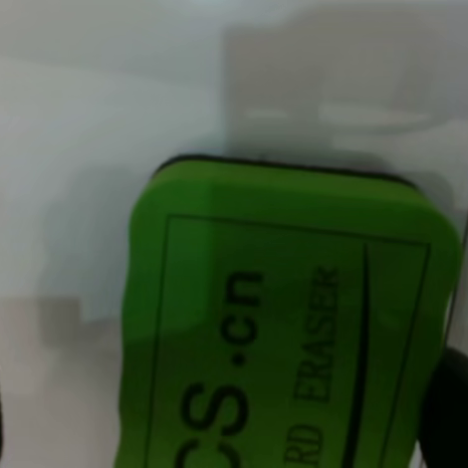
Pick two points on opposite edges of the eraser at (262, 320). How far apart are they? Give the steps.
Real size ≈ 6.1 cm
Edges: (123, 308), (443, 336)
Apparent size = √((443 - 123)² + (336 - 308)²) = 321 px
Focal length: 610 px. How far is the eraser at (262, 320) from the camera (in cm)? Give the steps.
Distance from the camera = focal length · real size / apparent size = 610 · 6.1 / 321 = 11.6 cm
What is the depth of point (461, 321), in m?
0.156
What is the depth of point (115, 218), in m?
0.156
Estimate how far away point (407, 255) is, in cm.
11.2
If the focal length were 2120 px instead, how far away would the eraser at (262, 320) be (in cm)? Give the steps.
Distance from the camera = focal length · real size / apparent size = 2120 · 6.1 / 321 = 40.3 cm
